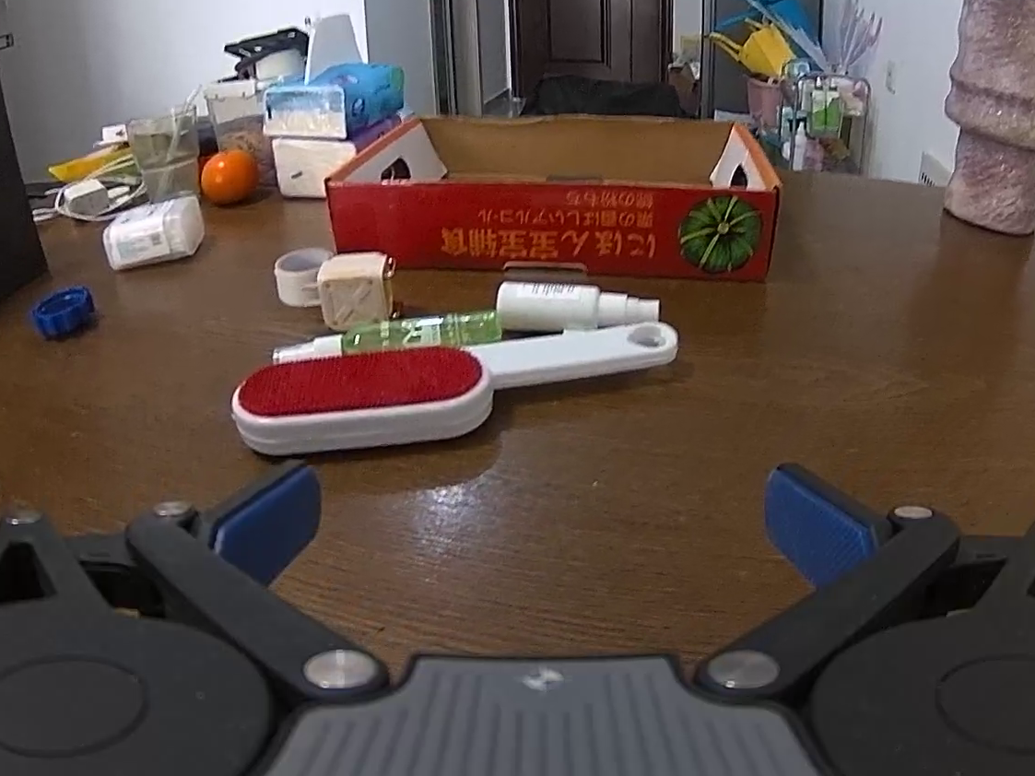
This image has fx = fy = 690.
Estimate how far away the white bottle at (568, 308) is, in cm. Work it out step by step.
Real size: about 9.6 cm
Edges: (496, 306), (658, 311)
Size in pixels = sqrt((658 - 496)^2 + (311 - 306)^2) = 162 px
Distance from the camera = focal length * real size / size in pixels = 690 * 9.6 / 162 = 40.9 cm
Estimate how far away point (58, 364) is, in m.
0.393
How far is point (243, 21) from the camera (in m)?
2.817
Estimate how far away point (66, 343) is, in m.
0.422
